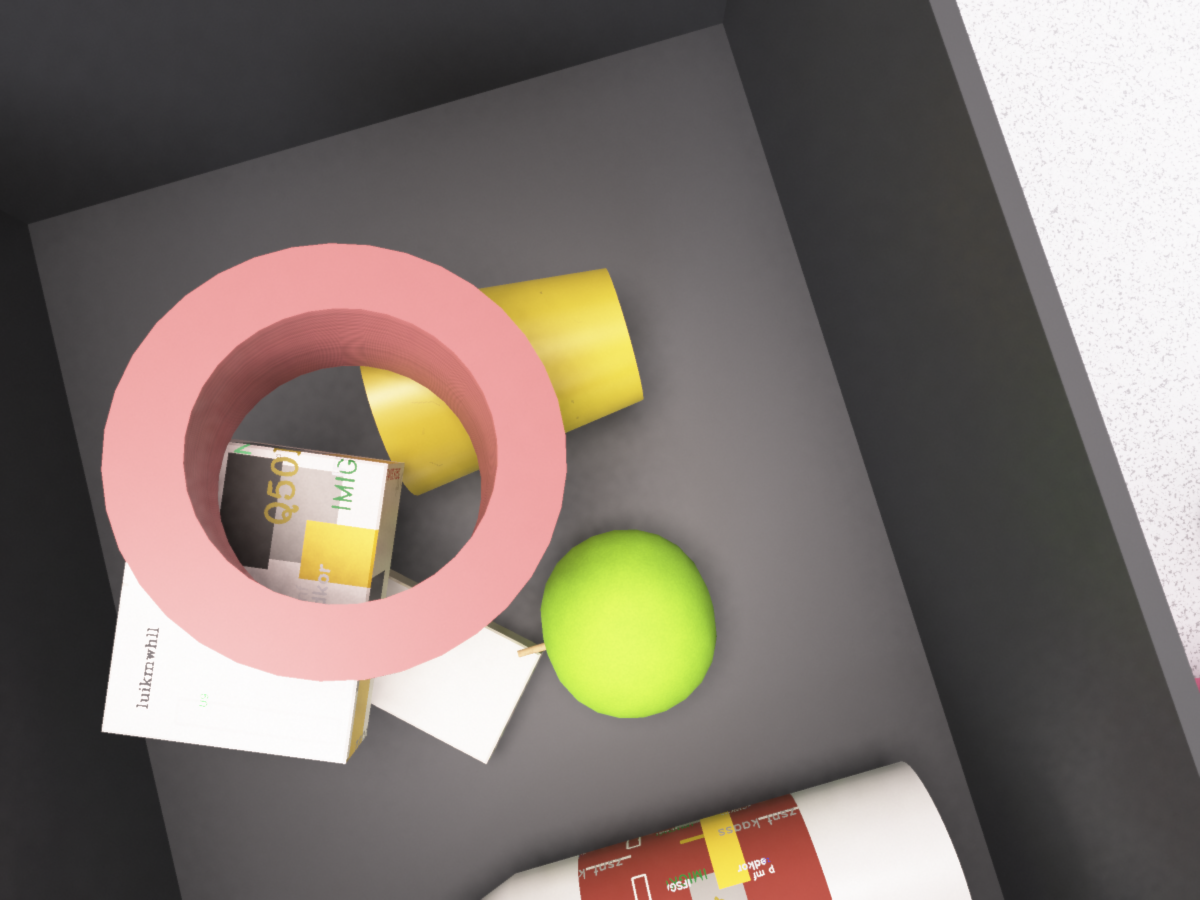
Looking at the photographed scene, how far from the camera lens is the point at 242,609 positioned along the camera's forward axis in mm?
225

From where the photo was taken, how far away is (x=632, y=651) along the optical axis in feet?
0.97

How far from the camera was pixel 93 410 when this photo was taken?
1.222 ft

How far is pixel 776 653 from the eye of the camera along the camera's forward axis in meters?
0.35

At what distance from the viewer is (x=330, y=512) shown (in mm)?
279

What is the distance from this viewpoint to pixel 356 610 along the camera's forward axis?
23.0 cm

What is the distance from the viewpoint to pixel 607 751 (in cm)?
35.3

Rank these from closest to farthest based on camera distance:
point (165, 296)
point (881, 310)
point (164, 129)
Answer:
point (881, 310)
point (164, 129)
point (165, 296)

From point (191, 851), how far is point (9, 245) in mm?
239

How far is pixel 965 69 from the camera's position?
20.3 centimetres

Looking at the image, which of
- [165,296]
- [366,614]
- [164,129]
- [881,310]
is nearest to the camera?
[366,614]

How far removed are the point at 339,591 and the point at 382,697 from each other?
0.244 feet

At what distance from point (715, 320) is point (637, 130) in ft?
0.27

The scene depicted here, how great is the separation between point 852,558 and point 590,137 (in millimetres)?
193

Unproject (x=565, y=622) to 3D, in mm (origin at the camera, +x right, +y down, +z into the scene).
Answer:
(-11, 55, 304)

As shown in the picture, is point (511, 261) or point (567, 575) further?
point (511, 261)

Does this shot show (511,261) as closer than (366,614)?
No

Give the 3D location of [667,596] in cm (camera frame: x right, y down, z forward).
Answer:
(2.1, 4.6, 30.1)

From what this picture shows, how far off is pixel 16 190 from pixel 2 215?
0.055 feet

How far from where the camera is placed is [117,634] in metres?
0.28

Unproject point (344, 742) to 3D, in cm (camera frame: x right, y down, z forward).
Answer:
(-7.5, 8.6, 27.9)

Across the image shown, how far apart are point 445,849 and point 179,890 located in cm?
10.0
